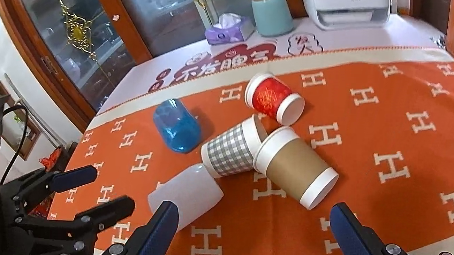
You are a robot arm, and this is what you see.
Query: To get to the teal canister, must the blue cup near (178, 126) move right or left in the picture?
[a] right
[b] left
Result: a
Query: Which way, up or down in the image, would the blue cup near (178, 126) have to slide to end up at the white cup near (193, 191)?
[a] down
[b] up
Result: a
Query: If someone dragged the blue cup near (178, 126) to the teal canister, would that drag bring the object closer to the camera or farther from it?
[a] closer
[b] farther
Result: b
